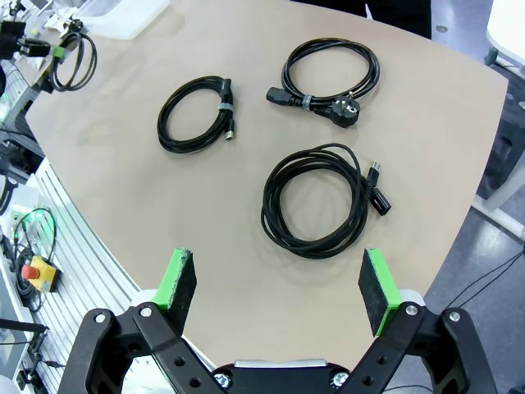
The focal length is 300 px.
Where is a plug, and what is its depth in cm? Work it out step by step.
Pixel: (345, 108)
Endpoints: (331, 107), (358, 116)
Size in the image = √((358 - 331)² + (116 - 107)²) = 28 px
True size ≈ 3.7 cm
Depth = focal length × true size / size in the image = 300 × 3.7 / 28 = 39.6 cm
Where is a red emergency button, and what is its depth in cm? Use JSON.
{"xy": [29, 272], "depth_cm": 57.8}
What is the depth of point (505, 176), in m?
0.984
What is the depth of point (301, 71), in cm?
44.7
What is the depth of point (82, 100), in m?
0.641
